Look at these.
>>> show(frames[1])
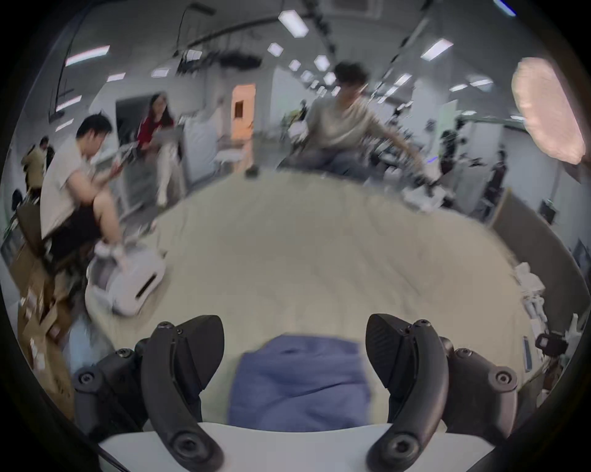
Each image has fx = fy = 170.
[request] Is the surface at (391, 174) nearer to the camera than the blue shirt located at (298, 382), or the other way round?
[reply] blue shirt located at (298, 382)
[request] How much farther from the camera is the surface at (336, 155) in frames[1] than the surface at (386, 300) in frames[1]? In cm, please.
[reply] 83
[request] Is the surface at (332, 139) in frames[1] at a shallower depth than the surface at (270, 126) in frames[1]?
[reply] yes
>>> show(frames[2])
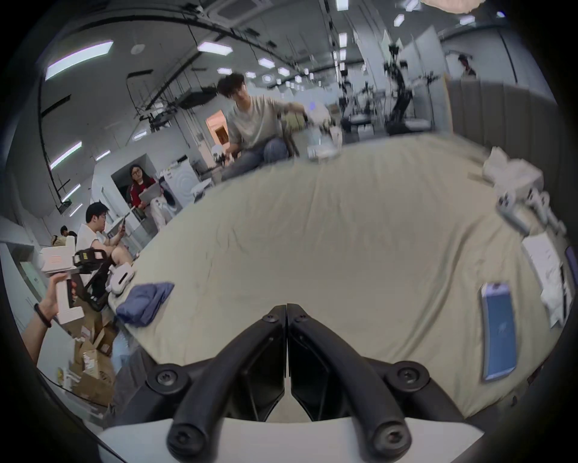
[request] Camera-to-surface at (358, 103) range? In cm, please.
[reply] 300
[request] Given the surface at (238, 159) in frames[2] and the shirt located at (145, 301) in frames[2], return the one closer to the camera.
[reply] shirt located at (145, 301) in frames[2]
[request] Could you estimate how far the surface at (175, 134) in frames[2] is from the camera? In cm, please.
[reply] 586
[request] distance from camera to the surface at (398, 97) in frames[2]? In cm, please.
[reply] 160
